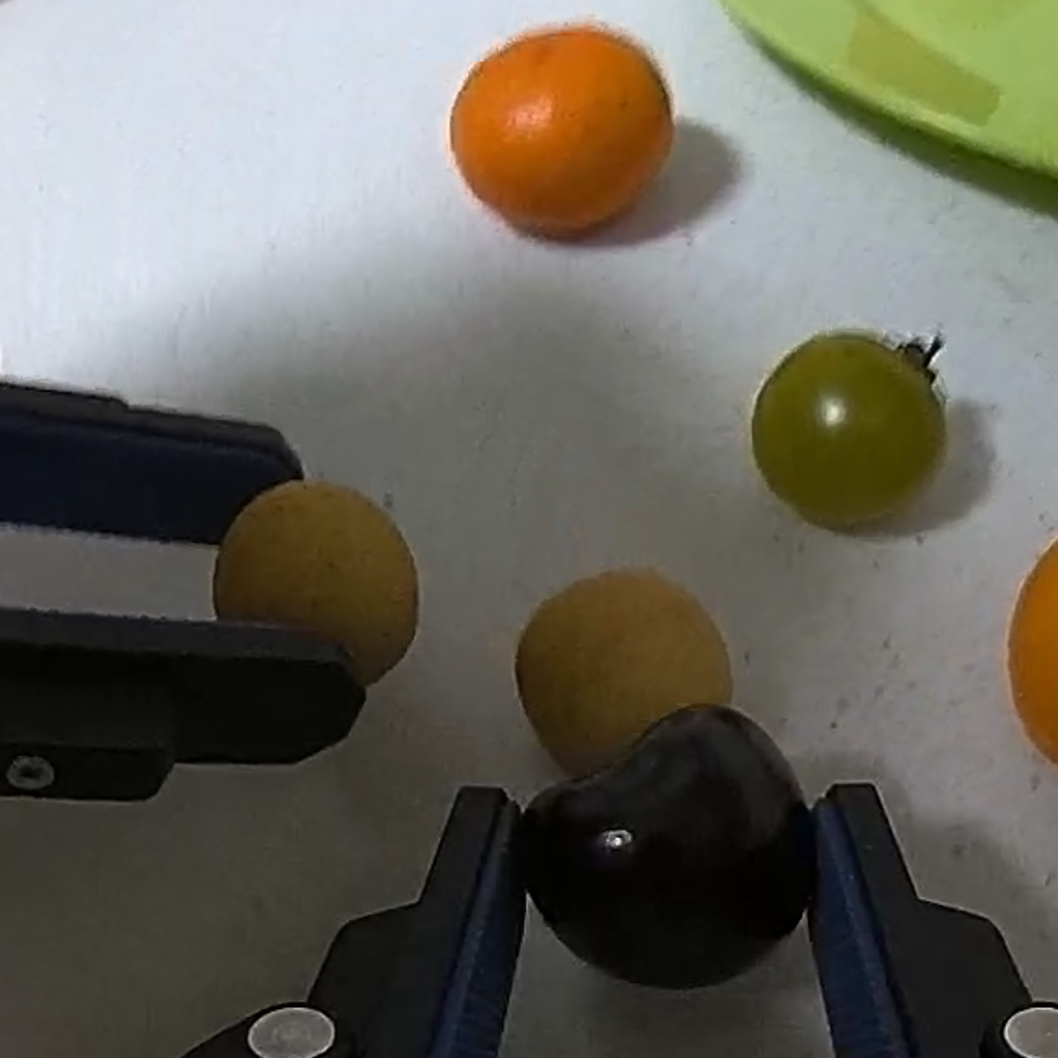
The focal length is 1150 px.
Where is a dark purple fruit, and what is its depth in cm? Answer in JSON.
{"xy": [672, 863], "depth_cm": 10.3}
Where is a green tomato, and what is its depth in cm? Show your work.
Pixel: (849, 417)
Edges: (751, 430), (945, 430)
Apparent size = 945 − 751 = 194 px
True size ≈ 2.8 cm
Distance from the camera = focal length × true size ÷ apparent size = 1150 × 2.8 ÷ 194 = 16.6 cm
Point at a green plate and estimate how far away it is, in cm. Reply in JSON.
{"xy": [1025, 47], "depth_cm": 24.6}
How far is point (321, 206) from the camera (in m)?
0.224
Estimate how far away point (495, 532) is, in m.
0.174
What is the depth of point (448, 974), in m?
0.083
